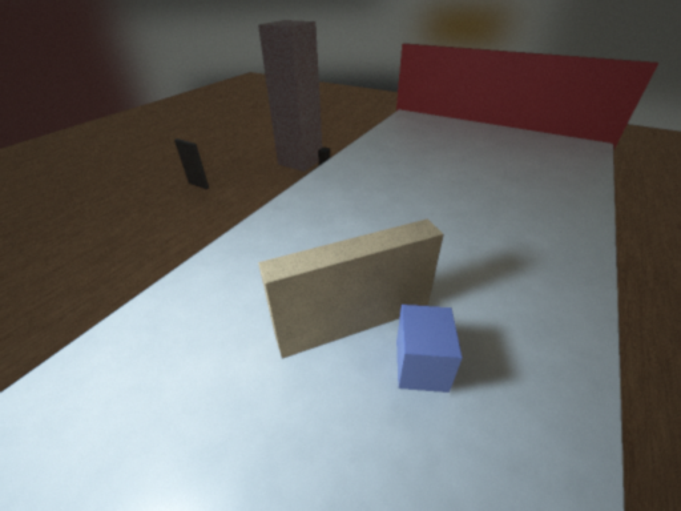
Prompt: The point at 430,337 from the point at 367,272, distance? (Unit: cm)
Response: 11.1 cm

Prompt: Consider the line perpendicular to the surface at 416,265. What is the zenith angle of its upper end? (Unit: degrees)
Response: 90°

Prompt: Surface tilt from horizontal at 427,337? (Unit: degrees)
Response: 0°

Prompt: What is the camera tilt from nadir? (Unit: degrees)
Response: 50°

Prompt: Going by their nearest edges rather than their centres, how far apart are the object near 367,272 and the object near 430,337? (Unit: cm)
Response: 3.4 cm

